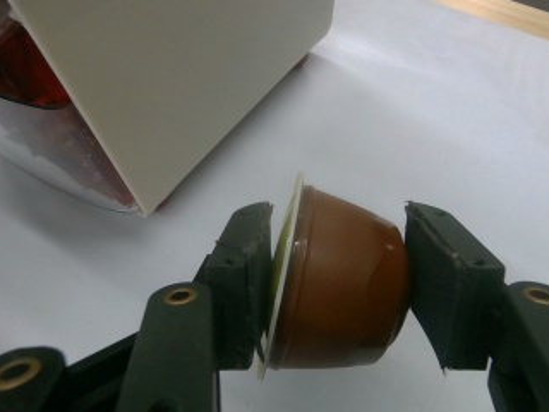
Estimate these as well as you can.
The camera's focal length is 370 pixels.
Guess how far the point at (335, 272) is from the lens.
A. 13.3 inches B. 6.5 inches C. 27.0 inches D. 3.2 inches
D. 3.2 inches
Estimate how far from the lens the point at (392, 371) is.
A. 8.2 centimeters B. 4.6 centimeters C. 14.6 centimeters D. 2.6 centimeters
C. 14.6 centimeters
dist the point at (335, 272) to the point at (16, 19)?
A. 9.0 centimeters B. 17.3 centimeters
A. 9.0 centimeters
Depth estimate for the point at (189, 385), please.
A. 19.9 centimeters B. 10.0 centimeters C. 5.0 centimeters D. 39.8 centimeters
C. 5.0 centimeters
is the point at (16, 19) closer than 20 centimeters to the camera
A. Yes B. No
A. Yes
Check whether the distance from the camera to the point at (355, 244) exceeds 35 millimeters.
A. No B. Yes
B. Yes
